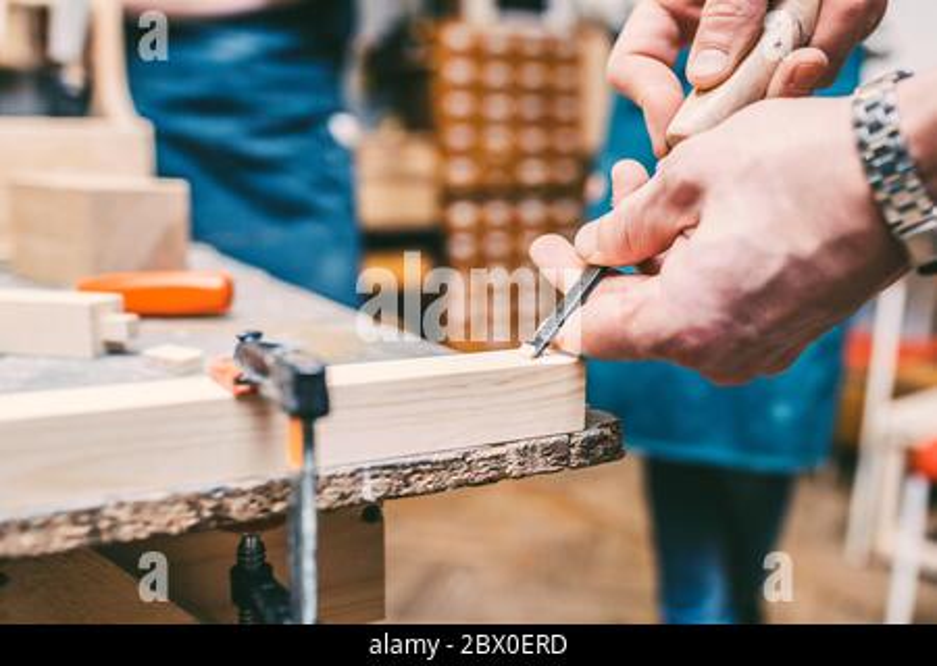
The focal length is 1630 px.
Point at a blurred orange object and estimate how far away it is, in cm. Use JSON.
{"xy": [167, 292], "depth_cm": 109.4}
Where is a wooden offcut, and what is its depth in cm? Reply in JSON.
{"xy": [96, 225], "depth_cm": 116.7}
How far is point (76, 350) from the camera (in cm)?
97.0
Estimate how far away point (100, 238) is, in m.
1.17
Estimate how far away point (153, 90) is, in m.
1.73
